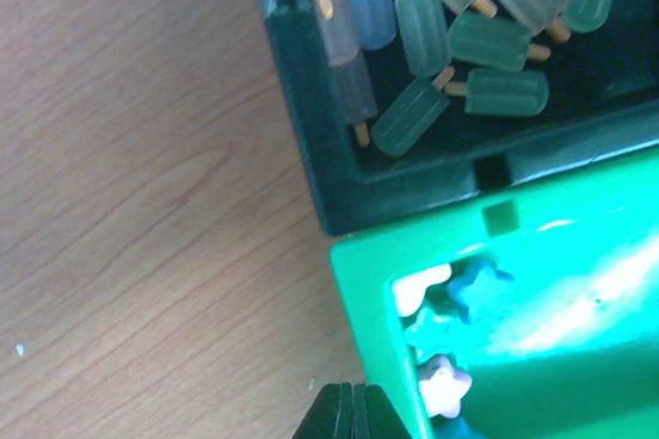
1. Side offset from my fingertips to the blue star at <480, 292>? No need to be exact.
right 4 centimetres
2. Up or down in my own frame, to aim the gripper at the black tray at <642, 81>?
up
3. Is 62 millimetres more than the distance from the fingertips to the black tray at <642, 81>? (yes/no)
no
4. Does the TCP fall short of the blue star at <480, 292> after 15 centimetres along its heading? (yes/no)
no
